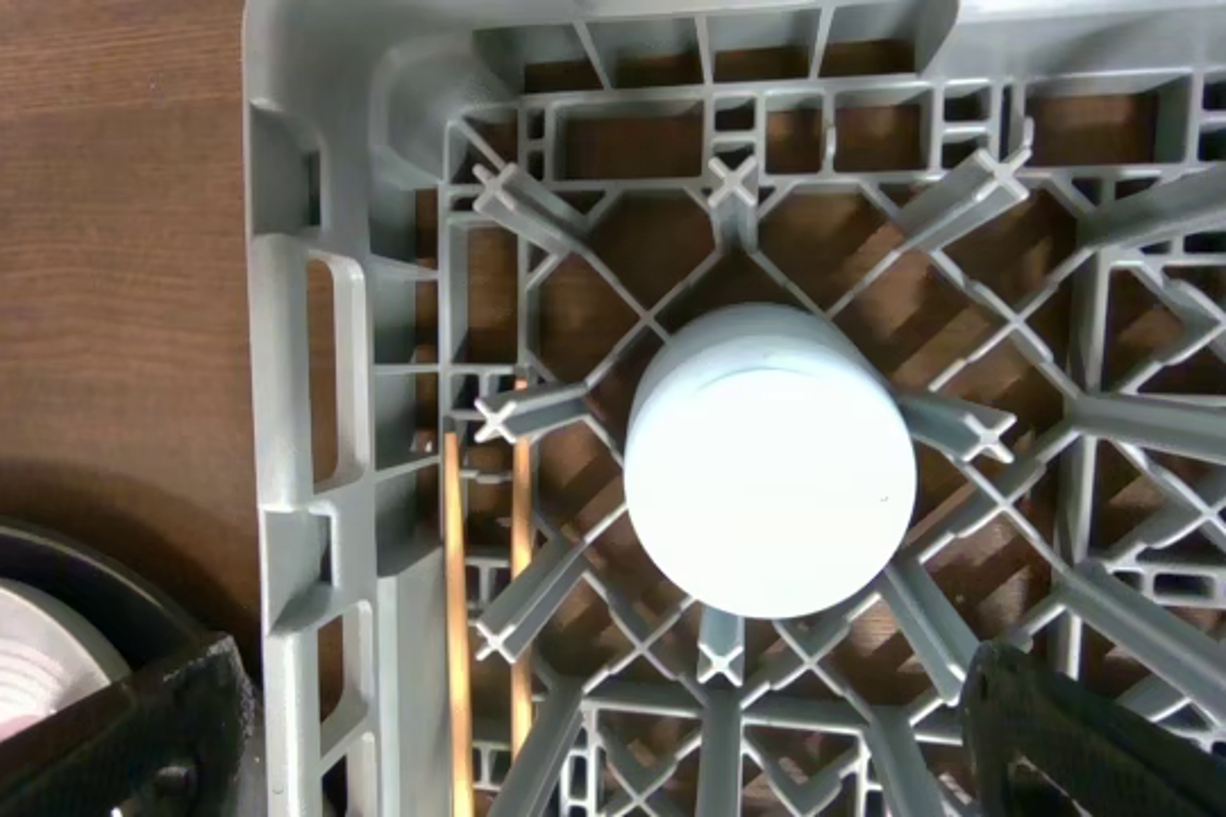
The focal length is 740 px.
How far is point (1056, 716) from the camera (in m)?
0.076
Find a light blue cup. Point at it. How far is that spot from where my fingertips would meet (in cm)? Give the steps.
Where the fingertips would meet: pixel (591, 676), depth ≈ 9.5 cm
Light blue cup: pixel (768, 461), depth ≈ 14.3 cm
Ahead = object depth − fingertip depth = 14.3 − 9.5 = 4.8 cm
Right of the fingertips ≈ 3.4 cm
Down from the fingertips ≈ -2.4 cm
Total distance = √(ahead² + right² + down²) = √(4.8² + 3.4² + (-2.4)²) = 6.4 cm
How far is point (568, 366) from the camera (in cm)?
26.1
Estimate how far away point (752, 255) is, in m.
0.229
